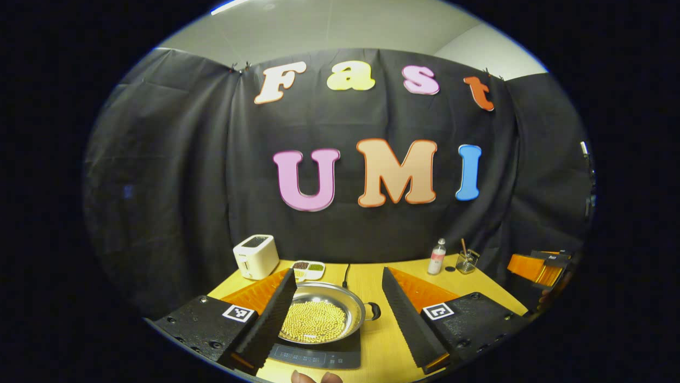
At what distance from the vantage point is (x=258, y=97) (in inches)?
26.87

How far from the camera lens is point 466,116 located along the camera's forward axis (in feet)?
1.939

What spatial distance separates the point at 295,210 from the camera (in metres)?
0.696

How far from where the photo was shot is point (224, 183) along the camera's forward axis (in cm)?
74.6

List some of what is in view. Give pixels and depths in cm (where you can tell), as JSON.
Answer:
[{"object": "glass holder", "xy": [466, 261]}, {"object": "white toaster", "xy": [255, 256], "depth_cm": 53.0}, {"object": "steel pot", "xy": [337, 295]}, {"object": "small bottle", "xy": [437, 256], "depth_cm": 53.2}, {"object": "black induction cooktop", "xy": [314, 354]}]

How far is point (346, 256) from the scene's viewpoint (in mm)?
706

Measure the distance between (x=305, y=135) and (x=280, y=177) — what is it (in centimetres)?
22.0

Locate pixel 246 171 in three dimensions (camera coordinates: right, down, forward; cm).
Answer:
(-42.1, -10.6, 69.9)

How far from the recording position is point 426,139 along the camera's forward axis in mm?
626

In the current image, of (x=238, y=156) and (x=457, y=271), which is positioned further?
(x=238, y=156)

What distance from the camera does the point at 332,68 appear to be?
61.9 cm

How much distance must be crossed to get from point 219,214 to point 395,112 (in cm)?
96.5

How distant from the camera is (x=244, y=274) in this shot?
1.668ft

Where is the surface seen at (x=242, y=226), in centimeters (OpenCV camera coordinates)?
(-46.7, 18.9, 72.2)

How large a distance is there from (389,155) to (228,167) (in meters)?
0.730

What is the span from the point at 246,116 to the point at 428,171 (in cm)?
87.3
